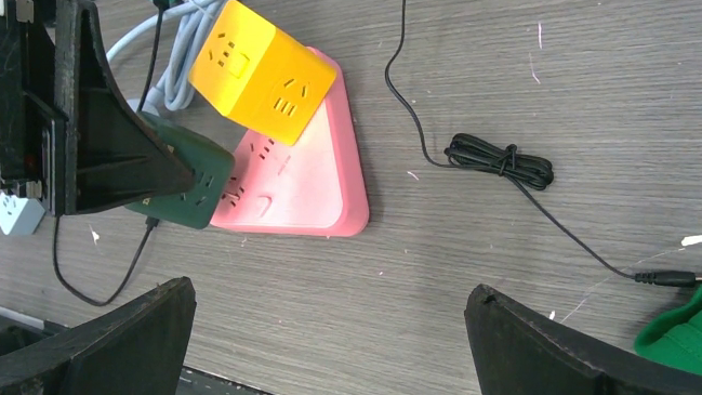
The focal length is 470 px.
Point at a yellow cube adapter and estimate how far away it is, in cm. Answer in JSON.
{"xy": [261, 78], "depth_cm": 26.9}
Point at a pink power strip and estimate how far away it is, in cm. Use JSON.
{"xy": [293, 194], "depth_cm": 31.1}
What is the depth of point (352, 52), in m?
0.342
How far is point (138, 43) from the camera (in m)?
0.447
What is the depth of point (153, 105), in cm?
40.5
